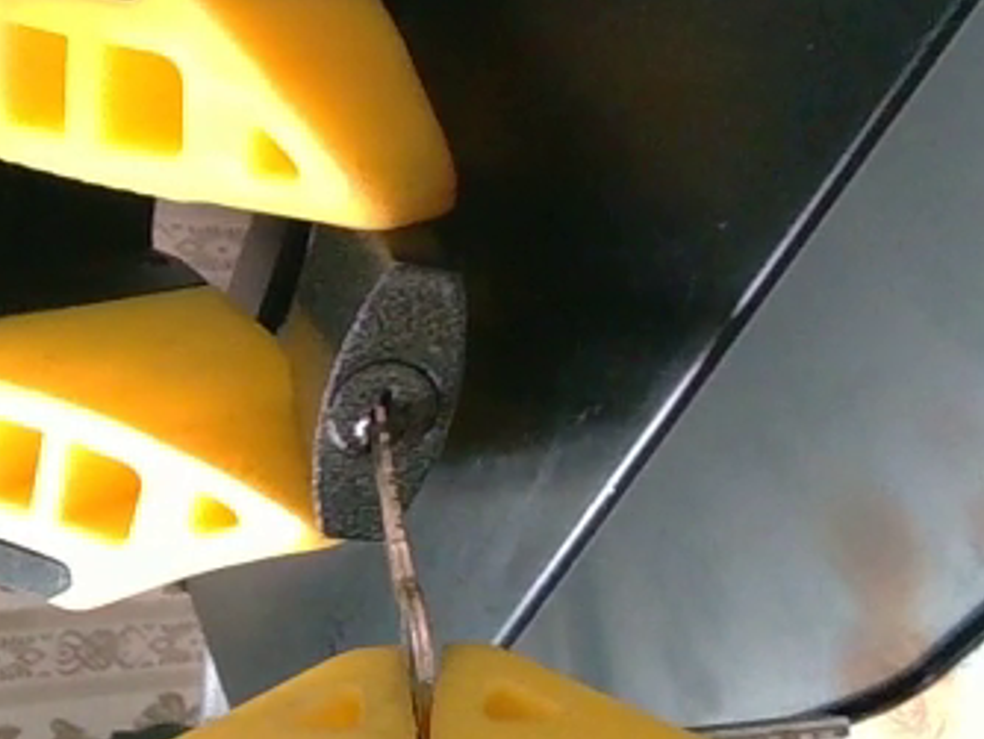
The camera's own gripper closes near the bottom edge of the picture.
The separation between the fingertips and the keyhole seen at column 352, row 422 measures 2.9cm.
